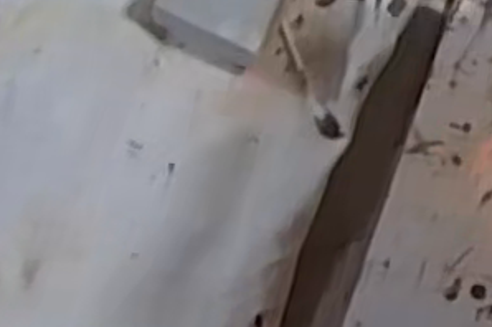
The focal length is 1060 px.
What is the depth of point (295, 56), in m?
0.372
